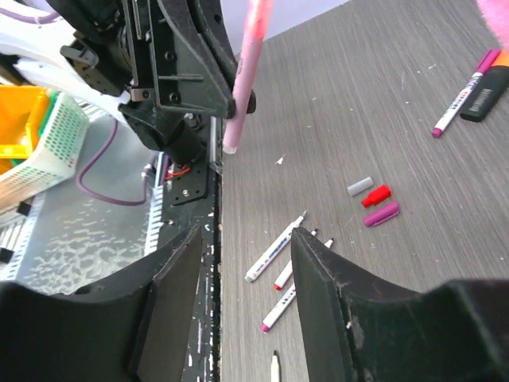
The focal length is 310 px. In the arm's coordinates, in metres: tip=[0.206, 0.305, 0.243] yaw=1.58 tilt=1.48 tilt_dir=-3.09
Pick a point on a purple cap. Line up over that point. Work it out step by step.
Purple cap: pixel (390, 211)
Where the gripper would land: (336, 326)
Offset right in the picture ≈ 0.079 m
Offset up in the picture ≈ 0.111 m
Picture right, in the arm's axes = (cos(yaw), sin(yaw)) = (cos(1.58), sin(1.58)) = (-0.009, 1.000)
Picture up, in the arm's axes = (-sin(yaw), cos(yaw)) = (-1.000, -0.009)
Move = offset right · picture right + offset up · picture up = 0.079 · (-0.009, 1.000) + 0.111 · (-1.000, -0.009) = (-0.112, 0.078) m
New position = tip + move = (0.206, 0.305) + (-0.112, 0.078) = (0.094, 0.383) m
Distance to move = √((-0.112)² + 0.078²) = 0.136 m
Lined up before moving (within 0.02 m)? 0.136 ≥ 0.02, so no
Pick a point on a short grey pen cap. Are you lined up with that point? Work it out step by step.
Short grey pen cap: pixel (363, 185)
Where the gripper would land: (336, 326)
Offset right in the picture ≈ 0.058 m
Offset up in the picture ≈ 0.155 m
Picture right, in the arm's axes = (cos(yaw), sin(yaw)) = (cos(1.58), sin(1.58)) = (-0.009, 1.000)
Picture up, in the arm's axes = (-sin(yaw), cos(yaw)) = (-1.000, -0.009)
Move = offset right · picture right + offset up · picture up = 0.058 · (-0.009, 1.000) + 0.155 · (-1.000, -0.009) = (-0.156, 0.057) m
New position = tip + move = (0.206, 0.305) + (-0.156, 0.057) = (0.050, 0.362) m
Distance to move = √((-0.156)² + 0.057²) = 0.166 m
Lined up (within 0.02 m)? 0.166 ≥ 0.02, so no
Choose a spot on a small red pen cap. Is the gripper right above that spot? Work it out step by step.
Small red pen cap: pixel (382, 192)
Where the gripper would land: (336, 326)
Offset right in the picture ≈ 0.077 m
Offset up in the picture ≈ 0.135 m
Picture right, in the arm's axes = (cos(yaw), sin(yaw)) = (cos(1.58), sin(1.58)) = (-0.009, 1.000)
Picture up, in the arm's axes = (-sin(yaw), cos(yaw)) = (-1.000, -0.009)
Move = offset right · picture right + offset up · picture up = 0.077 · (-0.009, 1.000) + 0.135 · (-1.000, -0.009) = (-0.136, 0.076) m
New position = tip + move = (0.206, 0.305) + (-0.136, 0.076) = (0.070, 0.381) m
Distance to move = √((-0.136)² + 0.076²) = 0.156 m
Lined up (within 0.02 m)? 0.156 ≥ 0.02, so no
